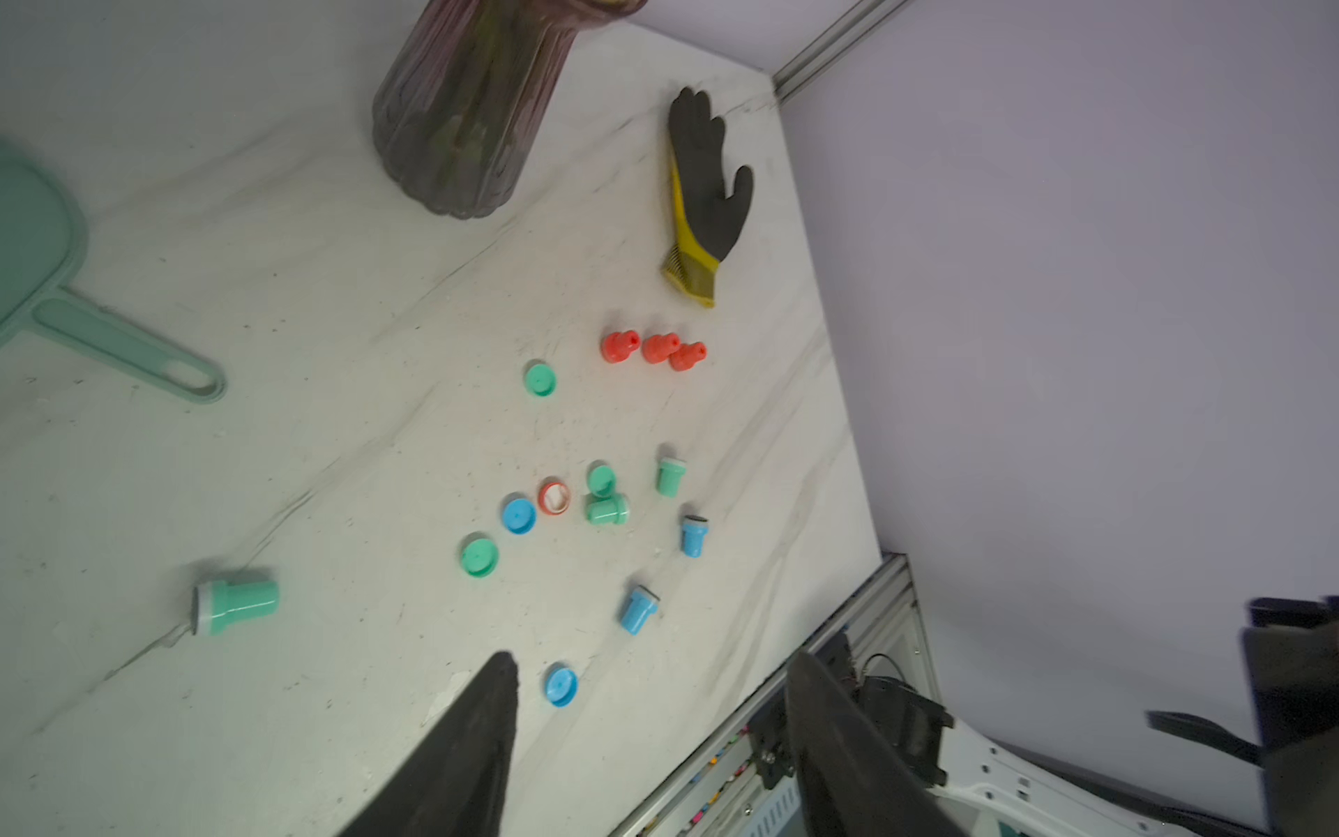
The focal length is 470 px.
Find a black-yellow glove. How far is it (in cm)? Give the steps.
Position in the image: (708, 216)
Edges: (704, 305), (712, 118)
Size in the image = √((712 − 704)² + (305 − 118)²) = 187 px
True size ≈ 21.8 cm
Distance from the camera = focal length × true size ÷ size in the image = 470 × 21.8 ÷ 187 = 54.8 cm
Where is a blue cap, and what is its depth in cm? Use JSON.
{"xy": [518, 515], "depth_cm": 37.5}
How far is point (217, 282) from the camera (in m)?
0.281
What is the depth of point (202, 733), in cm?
25.3
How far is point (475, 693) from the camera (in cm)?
8.1
